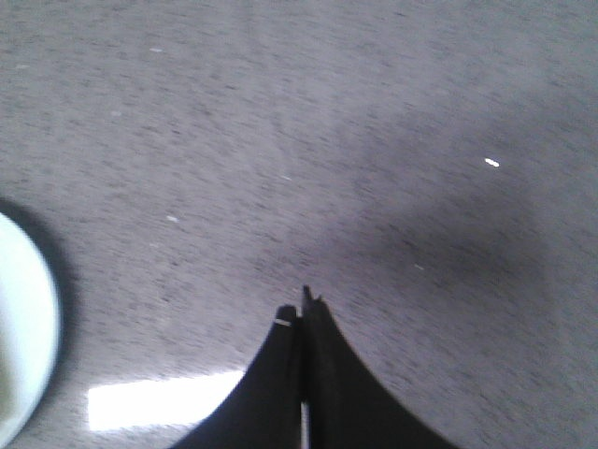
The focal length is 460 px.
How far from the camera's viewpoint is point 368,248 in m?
0.310

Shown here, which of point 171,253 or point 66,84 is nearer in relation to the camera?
point 171,253

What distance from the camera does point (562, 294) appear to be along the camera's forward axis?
298 mm

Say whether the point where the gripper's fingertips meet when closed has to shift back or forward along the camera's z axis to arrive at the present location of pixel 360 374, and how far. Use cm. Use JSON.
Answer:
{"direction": "back", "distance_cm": 3.6}

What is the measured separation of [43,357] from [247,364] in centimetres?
13.0

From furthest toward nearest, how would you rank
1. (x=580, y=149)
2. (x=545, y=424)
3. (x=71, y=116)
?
(x=71, y=116), (x=580, y=149), (x=545, y=424)

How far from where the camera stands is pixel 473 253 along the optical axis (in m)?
0.305

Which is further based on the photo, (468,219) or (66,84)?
(66,84)

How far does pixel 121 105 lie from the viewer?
33.7cm

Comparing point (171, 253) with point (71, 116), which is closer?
point (171, 253)

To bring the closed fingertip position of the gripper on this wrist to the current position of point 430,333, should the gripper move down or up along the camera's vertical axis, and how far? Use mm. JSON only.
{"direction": "down", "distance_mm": 45}

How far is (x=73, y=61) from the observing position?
1.131 feet

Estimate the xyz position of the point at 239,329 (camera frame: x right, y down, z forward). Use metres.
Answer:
(-0.037, 0.077, 0.306)

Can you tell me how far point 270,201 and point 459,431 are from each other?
0.189 meters

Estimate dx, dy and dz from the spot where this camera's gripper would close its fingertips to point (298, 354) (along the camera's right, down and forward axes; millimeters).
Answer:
(-2, -4, -26)

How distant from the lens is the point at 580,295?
29.7cm

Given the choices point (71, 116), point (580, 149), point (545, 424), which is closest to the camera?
point (545, 424)

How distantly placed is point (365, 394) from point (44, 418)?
0.309 meters

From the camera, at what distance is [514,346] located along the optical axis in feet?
0.967

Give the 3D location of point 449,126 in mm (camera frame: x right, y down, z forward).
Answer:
(107, -60, 320)

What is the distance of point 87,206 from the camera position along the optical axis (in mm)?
326

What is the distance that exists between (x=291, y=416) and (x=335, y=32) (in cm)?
31.3

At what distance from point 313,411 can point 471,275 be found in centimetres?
24.2

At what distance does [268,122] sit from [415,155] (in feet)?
0.346

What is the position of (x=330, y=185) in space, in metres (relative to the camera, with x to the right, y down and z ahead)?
(0.024, -0.019, 0.319)

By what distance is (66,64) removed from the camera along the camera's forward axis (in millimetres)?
345

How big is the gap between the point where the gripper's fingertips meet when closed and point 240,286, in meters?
0.199
